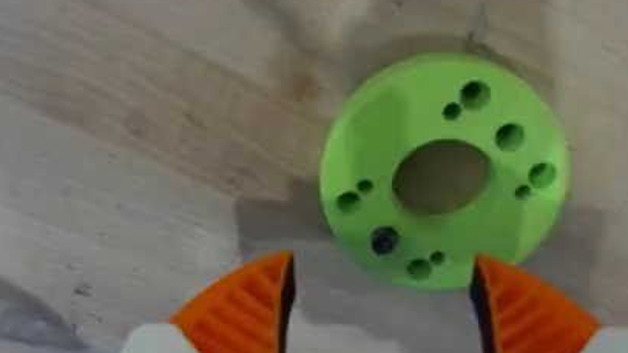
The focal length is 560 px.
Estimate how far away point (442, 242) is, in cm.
21.1
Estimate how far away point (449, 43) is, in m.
0.193
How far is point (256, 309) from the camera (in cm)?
14.9
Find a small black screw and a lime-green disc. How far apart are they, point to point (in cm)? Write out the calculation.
Small black screw: at (386, 238), depth ~ 21.4 cm
Lime-green disc: at (445, 96), depth ~ 18.2 cm
Gap in the image plane ~ 4.9 cm
Depth gap = 21.4 - 18.2 = 3.2 cm
Total distance = sqrt(gap in the image plane**2 + depth gap**2) = sqrt(4.9**2 + 3.2**2) = 5.9 cm
